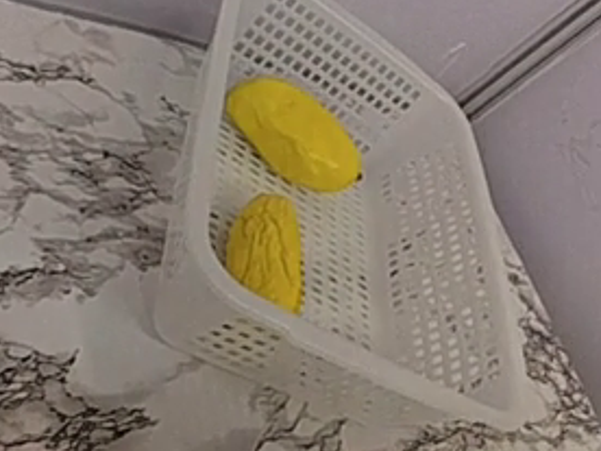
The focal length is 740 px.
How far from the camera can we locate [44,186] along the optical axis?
0.433m

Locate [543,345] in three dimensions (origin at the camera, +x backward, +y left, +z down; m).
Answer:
(-0.762, -0.264, 0.130)

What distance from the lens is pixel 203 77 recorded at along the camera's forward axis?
1.403 feet

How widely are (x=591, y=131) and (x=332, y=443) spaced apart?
56.1cm

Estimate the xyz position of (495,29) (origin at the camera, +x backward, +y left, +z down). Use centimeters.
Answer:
(-82.8, -22.7, -23.4)

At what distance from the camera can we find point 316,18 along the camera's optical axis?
0.598 m

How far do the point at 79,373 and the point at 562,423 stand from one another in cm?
51.9

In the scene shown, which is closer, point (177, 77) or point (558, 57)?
point (177, 77)

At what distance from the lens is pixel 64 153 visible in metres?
0.460

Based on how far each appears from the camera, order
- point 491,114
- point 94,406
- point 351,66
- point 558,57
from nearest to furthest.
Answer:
point 94,406 < point 351,66 < point 558,57 < point 491,114

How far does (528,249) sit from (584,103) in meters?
0.197

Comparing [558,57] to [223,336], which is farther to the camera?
[558,57]

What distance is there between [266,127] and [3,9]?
8.64 inches

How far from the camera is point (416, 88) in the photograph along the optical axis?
650 mm

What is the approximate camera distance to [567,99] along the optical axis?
2.848ft

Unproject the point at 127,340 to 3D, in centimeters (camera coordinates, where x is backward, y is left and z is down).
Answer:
(-41.3, 10.0, 6.5)

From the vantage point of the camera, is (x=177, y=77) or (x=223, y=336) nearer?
(x=223, y=336)

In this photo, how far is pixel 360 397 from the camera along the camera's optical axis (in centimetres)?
44.1

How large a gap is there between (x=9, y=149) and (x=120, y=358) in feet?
0.482

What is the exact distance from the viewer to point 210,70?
425 millimetres

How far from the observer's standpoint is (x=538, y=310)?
0.809m

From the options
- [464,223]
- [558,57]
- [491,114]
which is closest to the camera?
[464,223]

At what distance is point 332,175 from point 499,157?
425 millimetres
